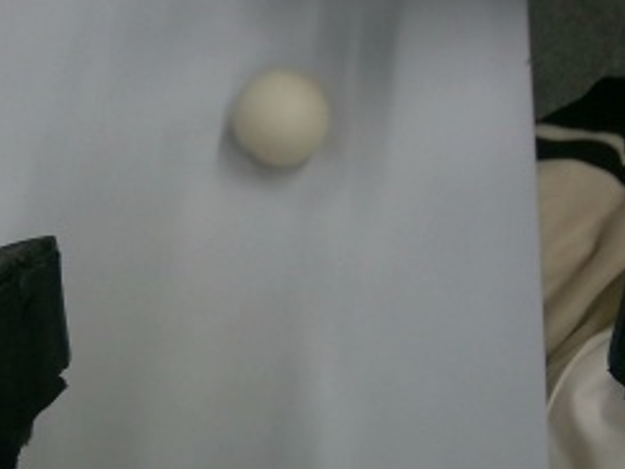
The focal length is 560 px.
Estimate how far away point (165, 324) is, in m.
0.23
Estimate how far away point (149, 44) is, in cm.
26.9
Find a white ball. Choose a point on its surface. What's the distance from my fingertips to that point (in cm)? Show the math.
Where the fingertips would meet: at (337, 270), depth ~ 11.2 cm
White ball: at (280, 108), depth ~ 21.7 cm
Ahead = object depth - fingertip depth = 21.7 - 11.2 = 10.5 cm
Right of the fingertips ~ -1.2 cm
Down from the fingertips ~ -5.7 cm
Total distance = sqrt(ahead**2 + right**2 + down**2) = sqrt(10.5**2 + (-1.2)**2 + (-5.7)**2) = 12.0 cm
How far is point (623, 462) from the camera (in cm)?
23.8
